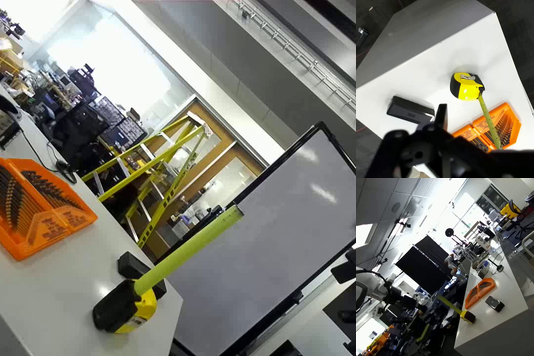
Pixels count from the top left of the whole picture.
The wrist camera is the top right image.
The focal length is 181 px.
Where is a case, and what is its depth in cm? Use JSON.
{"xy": [509, 123], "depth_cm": 59.8}
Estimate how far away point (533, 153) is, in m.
0.10
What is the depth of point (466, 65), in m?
0.47
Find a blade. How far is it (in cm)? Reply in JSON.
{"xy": [489, 119], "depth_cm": 35.5}
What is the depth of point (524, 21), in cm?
149.5
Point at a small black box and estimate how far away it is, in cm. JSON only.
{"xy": [410, 110], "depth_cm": 48.7}
